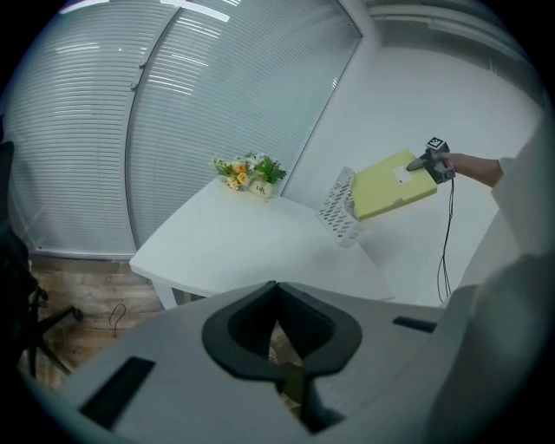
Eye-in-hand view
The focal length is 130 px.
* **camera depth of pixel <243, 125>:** 64 cm
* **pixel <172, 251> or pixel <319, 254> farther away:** Pixel <319, 254>
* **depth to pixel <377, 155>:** 77 cm
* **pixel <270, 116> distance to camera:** 68 cm
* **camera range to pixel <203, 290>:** 18 cm
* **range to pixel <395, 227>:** 69 cm
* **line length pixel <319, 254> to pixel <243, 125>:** 78 cm
